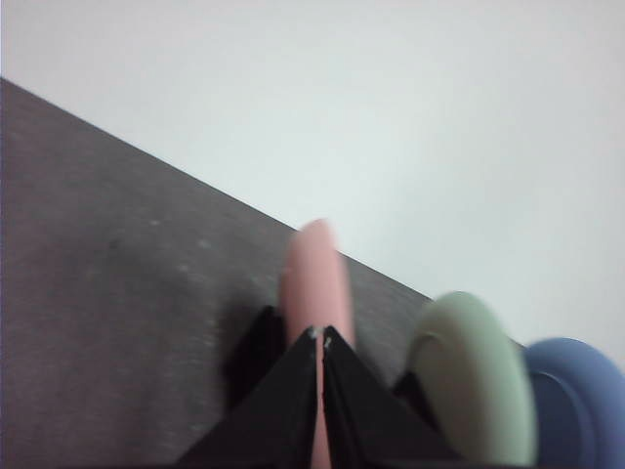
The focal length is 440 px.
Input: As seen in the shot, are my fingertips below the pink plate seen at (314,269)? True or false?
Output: True
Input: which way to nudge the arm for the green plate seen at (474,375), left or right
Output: right
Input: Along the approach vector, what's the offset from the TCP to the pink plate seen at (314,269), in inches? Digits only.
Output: 6.4
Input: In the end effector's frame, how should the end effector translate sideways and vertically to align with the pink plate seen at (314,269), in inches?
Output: left: 0.2, down: 2.1
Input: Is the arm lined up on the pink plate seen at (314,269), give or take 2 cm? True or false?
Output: False
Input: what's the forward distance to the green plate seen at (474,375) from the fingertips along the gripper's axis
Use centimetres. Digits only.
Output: 17.5
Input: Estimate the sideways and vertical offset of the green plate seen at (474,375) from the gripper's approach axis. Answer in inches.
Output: right: 4.6, down: 5.8
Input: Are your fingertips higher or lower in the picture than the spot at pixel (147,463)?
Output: Higher
